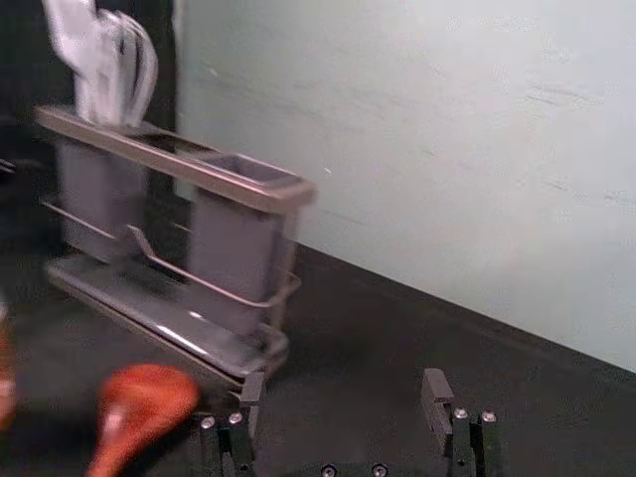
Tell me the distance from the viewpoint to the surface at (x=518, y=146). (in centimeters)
67.2 centimeters

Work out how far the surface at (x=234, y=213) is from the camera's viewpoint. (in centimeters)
26.1 centimeters

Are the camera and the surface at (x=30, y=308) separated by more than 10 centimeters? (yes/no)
Yes

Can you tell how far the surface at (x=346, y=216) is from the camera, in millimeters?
845 millimeters

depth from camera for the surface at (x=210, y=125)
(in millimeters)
917 millimeters

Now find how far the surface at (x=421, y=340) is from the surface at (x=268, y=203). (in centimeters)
26.0 centimeters

